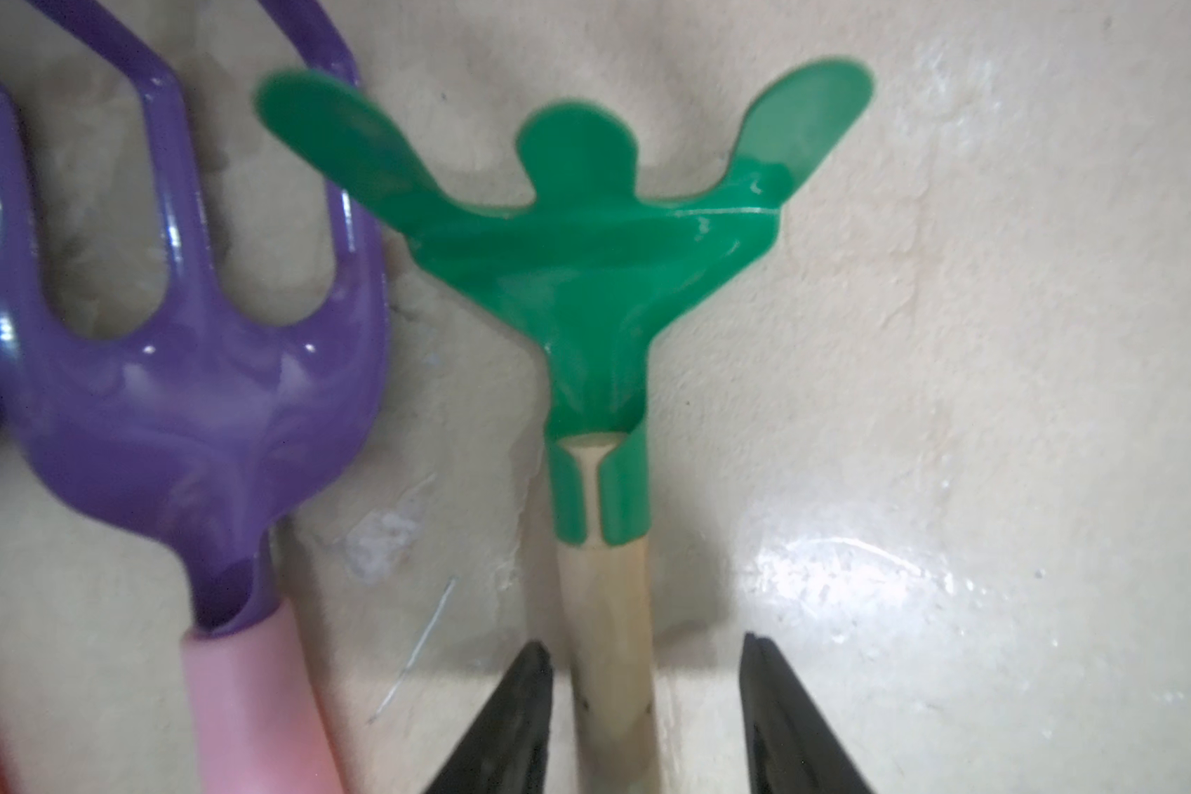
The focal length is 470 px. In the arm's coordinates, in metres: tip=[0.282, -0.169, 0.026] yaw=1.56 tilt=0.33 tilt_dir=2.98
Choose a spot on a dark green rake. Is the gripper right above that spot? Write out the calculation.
Dark green rake: at (582, 268)
Going straight down, the gripper lands at: (652, 666)
Gap right in the picture ≈ -0.013 m
Gap up in the picture ≈ 0.074 m
Picture right, in the arm's axes = (cos(yaw), sin(yaw)) = (cos(1.56), sin(1.56)) = (0.011, 1.000)
Picture up, in the arm's axes = (-sin(yaw), cos(yaw)) = (-1.000, 0.011)
Move = gap right × picture right + gap up × picture up = -0.013 × (0.011, 1.000) + 0.074 × (-1.000, 0.011) = (-0.074, -0.012) m
New position = tip + move = (0.282, -0.169) + (-0.074, -0.012) = (0.208, -0.181) m
Distance to move = √((-0.074)² + (-0.012)²) = 0.075 m
Lined up (within 0.02 m)? 0.075 ≥ 0.02, so no
